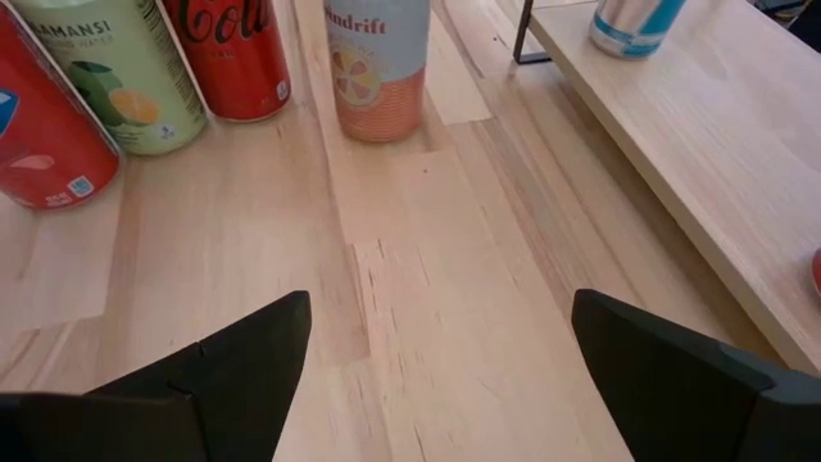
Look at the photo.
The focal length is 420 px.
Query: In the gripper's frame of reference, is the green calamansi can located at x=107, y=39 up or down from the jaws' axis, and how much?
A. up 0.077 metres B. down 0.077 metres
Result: A
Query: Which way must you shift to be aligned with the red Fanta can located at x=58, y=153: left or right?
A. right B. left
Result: B
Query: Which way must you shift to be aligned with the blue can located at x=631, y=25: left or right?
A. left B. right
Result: B
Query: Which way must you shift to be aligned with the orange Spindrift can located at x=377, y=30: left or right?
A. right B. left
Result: B
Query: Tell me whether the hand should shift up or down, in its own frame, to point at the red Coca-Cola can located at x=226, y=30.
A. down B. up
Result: B
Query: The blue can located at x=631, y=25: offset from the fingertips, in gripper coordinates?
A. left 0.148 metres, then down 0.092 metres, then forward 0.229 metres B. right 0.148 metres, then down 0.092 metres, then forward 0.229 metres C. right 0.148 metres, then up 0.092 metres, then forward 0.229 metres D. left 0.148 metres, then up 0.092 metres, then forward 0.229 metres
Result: C
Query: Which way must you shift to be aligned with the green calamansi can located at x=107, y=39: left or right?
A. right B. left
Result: B
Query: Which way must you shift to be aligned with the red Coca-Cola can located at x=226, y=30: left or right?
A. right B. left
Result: B
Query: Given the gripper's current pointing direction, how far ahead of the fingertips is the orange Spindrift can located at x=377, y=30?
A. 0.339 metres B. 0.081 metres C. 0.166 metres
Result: C
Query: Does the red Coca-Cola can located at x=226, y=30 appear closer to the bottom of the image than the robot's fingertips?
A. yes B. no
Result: B
